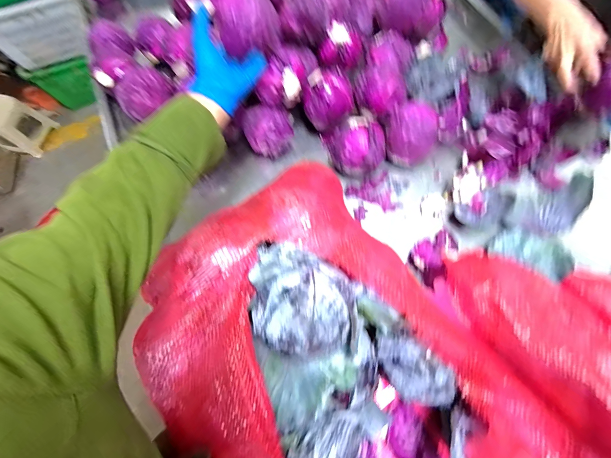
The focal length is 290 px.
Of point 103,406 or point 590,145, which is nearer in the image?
point 103,406

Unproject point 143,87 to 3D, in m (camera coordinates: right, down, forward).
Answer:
(-0.388, -0.340, 0.687)

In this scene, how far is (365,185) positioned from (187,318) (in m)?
0.488

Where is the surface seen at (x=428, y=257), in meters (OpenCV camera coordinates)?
(0.267, 0.062, 0.624)

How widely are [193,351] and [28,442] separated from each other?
9.15 inches

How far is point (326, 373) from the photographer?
417mm

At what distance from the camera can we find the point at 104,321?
0.236 meters

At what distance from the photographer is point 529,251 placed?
0.598 meters

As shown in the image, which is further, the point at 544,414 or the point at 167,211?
the point at 544,414

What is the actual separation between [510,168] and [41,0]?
6.667ft

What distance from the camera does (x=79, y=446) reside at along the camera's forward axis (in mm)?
184

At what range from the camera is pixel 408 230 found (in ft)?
2.189

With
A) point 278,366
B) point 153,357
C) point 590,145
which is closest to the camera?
point 153,357

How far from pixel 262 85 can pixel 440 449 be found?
2.429ft

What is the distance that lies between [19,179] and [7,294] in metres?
2.173

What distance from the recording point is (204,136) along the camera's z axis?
398 millimetres

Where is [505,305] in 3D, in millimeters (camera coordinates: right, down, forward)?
(304, 116, 438)

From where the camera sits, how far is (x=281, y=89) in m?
0.616

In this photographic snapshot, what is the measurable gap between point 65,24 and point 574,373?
2213mm

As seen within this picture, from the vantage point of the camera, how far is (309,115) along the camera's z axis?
2.202ft

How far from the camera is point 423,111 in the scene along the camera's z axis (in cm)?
63.0

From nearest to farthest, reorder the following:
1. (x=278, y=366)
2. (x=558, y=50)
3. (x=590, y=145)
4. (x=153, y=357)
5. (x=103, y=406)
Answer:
(x=103, y=406) → (x=153, y=357) → (x=278, y=366) → (x=558, y=50) → (x=590, y=145)

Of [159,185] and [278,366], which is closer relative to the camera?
[159,185]
